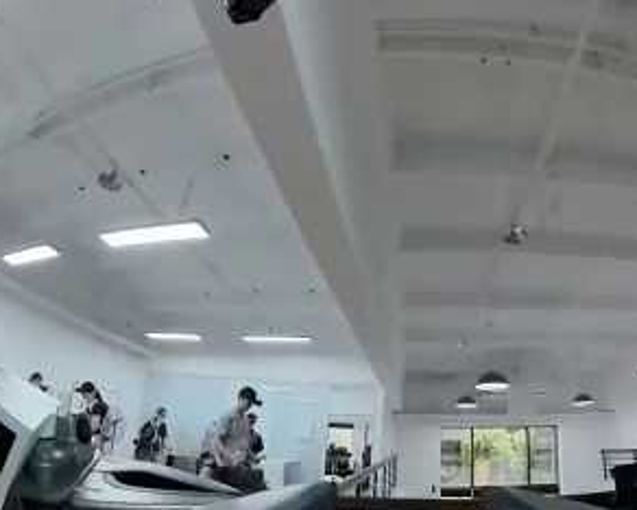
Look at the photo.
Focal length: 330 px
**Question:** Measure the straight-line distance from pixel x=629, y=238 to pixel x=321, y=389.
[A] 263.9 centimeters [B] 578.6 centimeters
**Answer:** B

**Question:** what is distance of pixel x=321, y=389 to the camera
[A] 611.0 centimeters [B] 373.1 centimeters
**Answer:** A

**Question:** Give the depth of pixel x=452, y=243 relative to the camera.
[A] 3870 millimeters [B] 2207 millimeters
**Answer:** A

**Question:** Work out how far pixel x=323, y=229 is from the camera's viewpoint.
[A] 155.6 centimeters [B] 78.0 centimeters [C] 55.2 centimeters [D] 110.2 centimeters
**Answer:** A

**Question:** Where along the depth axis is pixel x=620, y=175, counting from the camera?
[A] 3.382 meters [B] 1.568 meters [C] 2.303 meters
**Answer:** C

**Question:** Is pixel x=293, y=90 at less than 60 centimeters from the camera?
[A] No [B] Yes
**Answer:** A

